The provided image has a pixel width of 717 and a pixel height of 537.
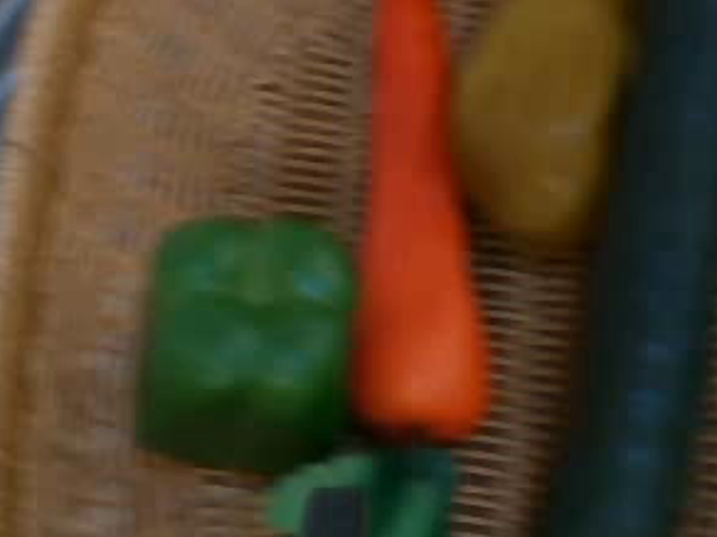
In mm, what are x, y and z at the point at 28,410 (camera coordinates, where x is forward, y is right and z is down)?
(440, -96, 41)

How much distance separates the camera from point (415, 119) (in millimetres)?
470

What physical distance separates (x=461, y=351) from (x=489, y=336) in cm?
3.8

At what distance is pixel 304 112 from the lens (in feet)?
1.685

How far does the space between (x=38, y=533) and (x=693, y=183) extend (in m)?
0.209

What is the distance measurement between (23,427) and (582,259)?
17.5cm

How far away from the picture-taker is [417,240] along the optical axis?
0.449m

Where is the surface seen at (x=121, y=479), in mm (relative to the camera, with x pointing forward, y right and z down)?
(450, -71, 63)

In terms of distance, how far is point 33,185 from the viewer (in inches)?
17.76

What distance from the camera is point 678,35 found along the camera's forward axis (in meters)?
0.419

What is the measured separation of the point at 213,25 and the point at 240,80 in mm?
21

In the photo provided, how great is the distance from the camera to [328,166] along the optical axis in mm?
503

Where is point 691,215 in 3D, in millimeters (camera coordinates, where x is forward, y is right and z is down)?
(409, 92, -15)

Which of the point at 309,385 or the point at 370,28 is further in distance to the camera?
the point at 370,28

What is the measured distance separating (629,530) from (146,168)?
0.203 meters

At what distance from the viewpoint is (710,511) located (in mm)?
435

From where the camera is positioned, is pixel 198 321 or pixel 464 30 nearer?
pixel 198 321

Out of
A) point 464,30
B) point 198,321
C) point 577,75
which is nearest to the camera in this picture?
point 198,321

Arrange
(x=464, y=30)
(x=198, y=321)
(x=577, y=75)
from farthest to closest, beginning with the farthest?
(x=464, y=30) → (x=577, y=75) → (x=198, y=321)

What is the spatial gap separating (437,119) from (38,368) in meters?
0.144

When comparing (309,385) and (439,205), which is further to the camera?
(439,205)

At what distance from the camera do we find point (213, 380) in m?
0.399

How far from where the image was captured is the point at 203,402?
0.403 meters
